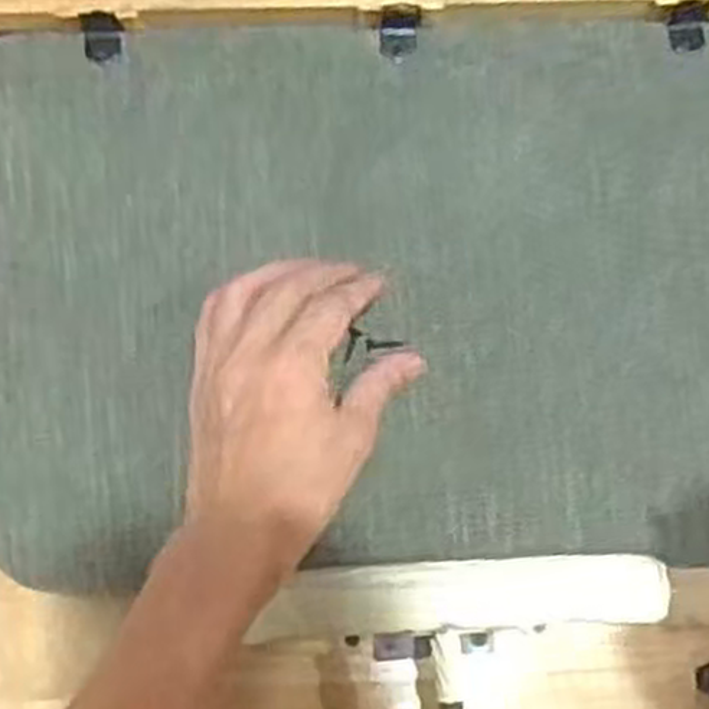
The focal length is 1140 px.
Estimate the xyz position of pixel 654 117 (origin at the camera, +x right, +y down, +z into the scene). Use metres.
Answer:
(0.155, -0.121, 0.599)

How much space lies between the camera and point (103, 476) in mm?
540

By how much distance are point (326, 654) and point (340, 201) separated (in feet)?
0.763

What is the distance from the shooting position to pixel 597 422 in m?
0.555

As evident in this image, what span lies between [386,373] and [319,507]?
7.8 cm

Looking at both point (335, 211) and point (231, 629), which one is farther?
point (335, 211)

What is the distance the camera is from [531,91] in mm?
591

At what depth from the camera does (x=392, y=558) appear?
0.528m

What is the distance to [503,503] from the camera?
1.776 feet

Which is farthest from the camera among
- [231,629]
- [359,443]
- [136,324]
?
[136,324]

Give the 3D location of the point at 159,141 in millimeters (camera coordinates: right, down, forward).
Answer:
(-96, -104, 579)

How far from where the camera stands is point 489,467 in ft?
1.790

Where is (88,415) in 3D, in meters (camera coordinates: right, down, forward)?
(-0.126, 0.030, 0.546)

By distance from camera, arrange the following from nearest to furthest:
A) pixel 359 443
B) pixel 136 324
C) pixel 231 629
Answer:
1. pixel 231 629
2. pixel 359 443
3. pixel 136 324

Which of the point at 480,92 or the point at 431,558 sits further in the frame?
the point at 480,92

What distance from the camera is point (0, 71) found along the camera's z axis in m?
0.592

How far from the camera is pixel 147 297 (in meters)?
0.560

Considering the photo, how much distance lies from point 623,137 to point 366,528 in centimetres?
24.1

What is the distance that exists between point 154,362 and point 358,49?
19.2cm

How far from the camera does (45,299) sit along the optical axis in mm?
557

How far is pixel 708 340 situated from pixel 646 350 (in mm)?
34

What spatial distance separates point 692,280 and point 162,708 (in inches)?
13.24

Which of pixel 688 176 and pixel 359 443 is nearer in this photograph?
pixel 359 443
